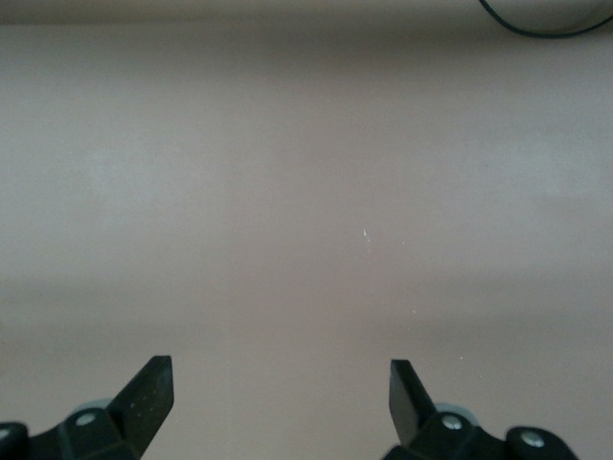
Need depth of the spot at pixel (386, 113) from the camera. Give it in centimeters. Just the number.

54.1

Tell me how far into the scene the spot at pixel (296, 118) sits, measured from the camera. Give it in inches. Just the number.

21.4

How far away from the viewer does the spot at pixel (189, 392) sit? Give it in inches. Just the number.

22.2

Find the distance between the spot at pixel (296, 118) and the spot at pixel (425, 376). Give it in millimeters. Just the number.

432

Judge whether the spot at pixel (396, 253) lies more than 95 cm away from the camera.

Nope.

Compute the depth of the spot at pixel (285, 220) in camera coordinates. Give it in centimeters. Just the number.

55.0

